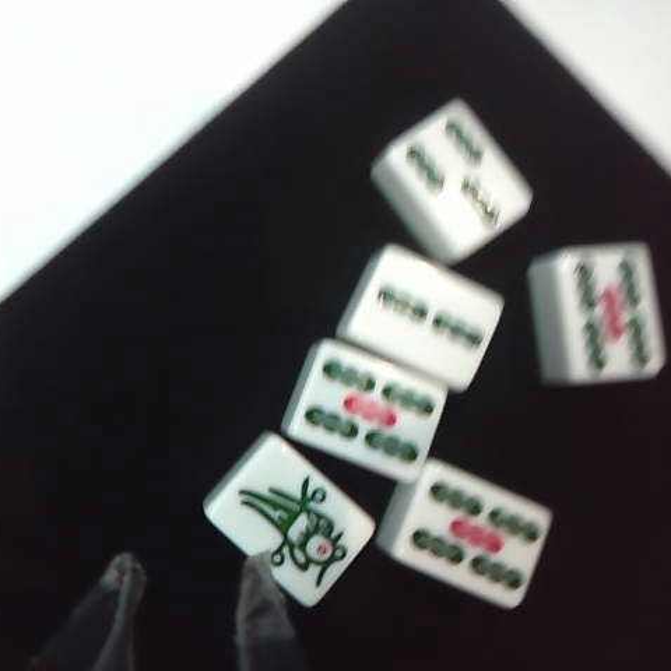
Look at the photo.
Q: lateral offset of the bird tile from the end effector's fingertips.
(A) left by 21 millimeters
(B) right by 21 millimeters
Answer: B
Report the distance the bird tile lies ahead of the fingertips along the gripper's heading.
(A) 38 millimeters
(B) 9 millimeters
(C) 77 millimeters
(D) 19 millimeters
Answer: C
